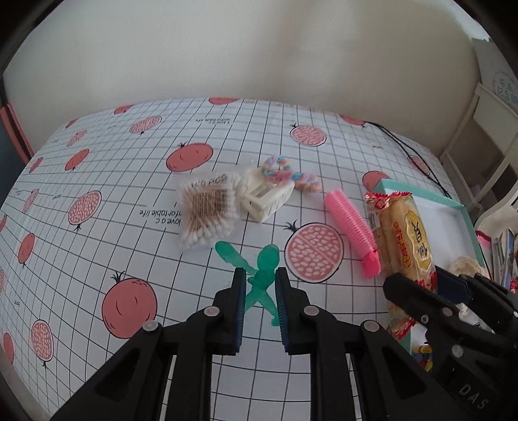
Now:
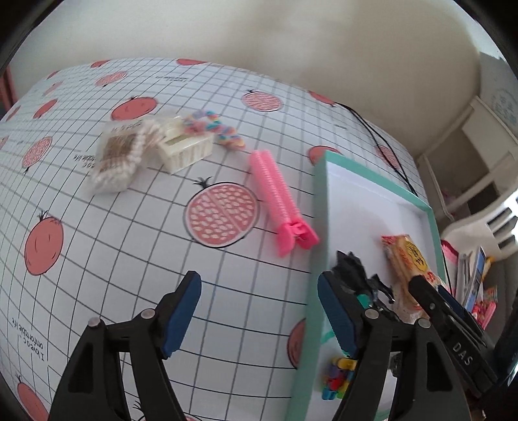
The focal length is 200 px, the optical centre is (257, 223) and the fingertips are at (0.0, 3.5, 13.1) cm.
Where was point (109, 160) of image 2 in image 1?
[202, 219]
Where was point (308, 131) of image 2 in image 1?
[356, 159]
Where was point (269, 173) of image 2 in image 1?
[347, 210]
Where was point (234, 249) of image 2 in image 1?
[332, 280]
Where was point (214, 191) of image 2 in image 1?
[304, 233]
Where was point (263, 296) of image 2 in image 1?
[361, 313]
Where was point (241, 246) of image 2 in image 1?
[337, 277]
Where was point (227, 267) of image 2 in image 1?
[331, 297]
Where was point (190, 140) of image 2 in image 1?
[276, 190]
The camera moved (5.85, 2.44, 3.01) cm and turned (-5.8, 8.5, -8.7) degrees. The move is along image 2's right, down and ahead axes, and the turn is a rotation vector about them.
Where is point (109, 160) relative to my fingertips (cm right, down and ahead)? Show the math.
In image 1: (202, 219)
Lens distortion: too large to triangulate
Estimated depth ~ 13.2 cm
Right of the camera ~ -13.0 cm
Down from the camera ~ -5.4 cm
From the fingertips = (right, down, depth) - fingertips = (-13.0, -5.4, 13.2) - (0.0, 3.5, 13.1) = (-13.0, -8.9, 0.1) cm
Is that point where the fingertips would close? no
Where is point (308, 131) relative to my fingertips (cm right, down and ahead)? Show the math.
In image 1: (356, 159)
Lens distortion: too large to triangulate
Estimated depth ~ 26.9 cm
Right of the camera ~ 7.6 cm
Down from the camera ~ -13.6 cm
From the fingertips = (right, down, depth) - fingertips = (7.6, -13.6, 26.9) - (0.0, 3.5, 13.1) = (7.6, -17.1, 13.8) cm
Is that point where the fingertips would close? no
